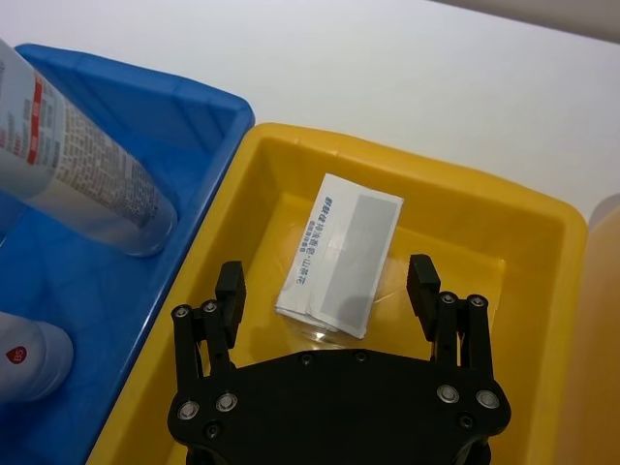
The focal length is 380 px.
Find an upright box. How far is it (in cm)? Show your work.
Position in the image: (339, 256)
Endpoints: (318, 325), (364, 186)
Apparent size = √((364 − 318)² + (325 − 186)²) = 146 px
Actual size ≈ 5.4 cm
Depth = focal length × actual size ÷ apparent size = 380 × 5.4 ÷ 146 = 14.1 cm
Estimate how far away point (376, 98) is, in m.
0.287
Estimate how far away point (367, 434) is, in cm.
10.1
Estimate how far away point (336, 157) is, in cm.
19.4
